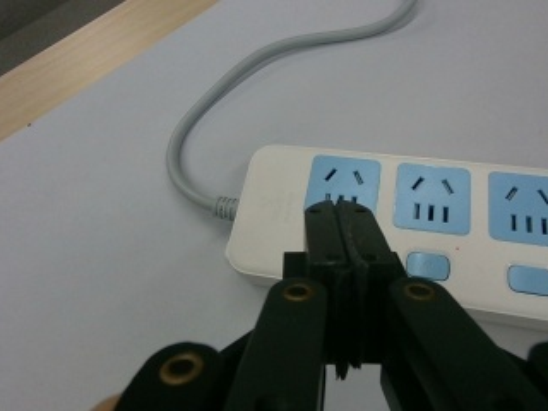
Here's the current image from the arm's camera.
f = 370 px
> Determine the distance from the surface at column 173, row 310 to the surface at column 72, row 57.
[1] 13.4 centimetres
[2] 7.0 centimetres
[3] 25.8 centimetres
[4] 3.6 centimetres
[3] 25.8 centimetres
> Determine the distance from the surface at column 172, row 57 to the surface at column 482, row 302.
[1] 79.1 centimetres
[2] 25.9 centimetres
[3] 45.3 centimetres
[2] 25.9 centimetres
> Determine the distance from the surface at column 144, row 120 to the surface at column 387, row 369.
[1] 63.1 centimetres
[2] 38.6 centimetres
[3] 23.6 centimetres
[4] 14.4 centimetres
[3] 23.6 centimetres
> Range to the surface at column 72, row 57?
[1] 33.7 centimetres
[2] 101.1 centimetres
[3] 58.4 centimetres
[1] 33.7 centimetres
